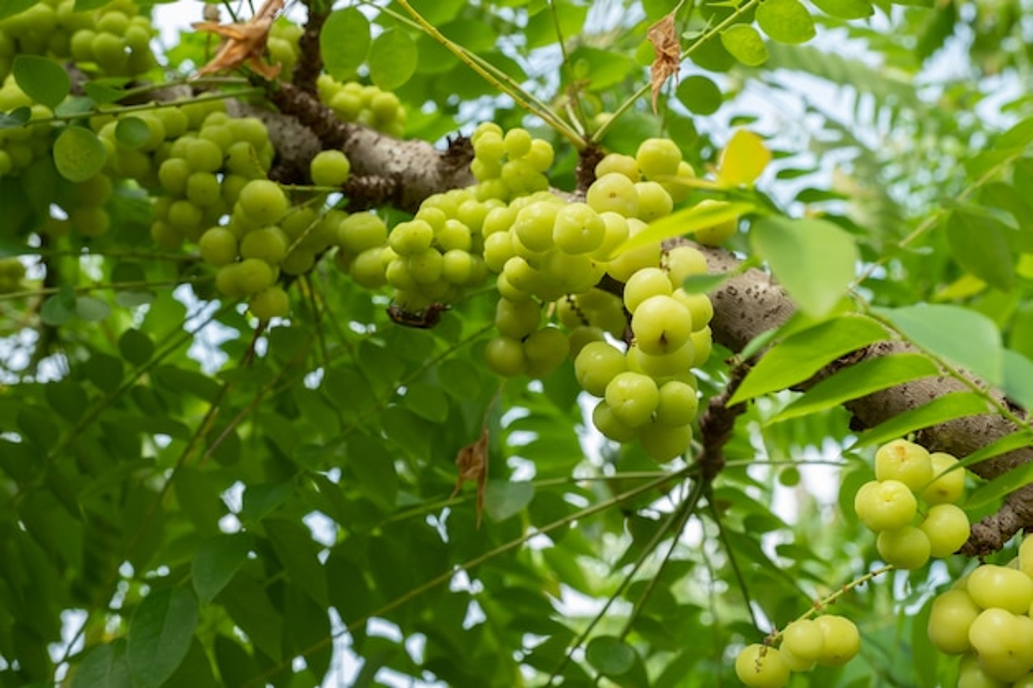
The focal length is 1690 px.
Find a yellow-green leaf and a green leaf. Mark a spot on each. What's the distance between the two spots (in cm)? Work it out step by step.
Yellow-green leaf: pixel (685, 223), depth ≈ 54.6 cm
Green leaf: pixel (860, 383), depth ≈ 58.2 cm
Offset across the image ≈ 8.3 cm
Depth offset = 58.2 − 54.6 = 3.6 cm
Distance = √(offset across the image² + depth offset²) = √(8.3² + 3.6²) = 9.0 cm
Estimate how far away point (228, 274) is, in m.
0.823
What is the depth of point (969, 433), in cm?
65.6
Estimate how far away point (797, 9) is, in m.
0.725
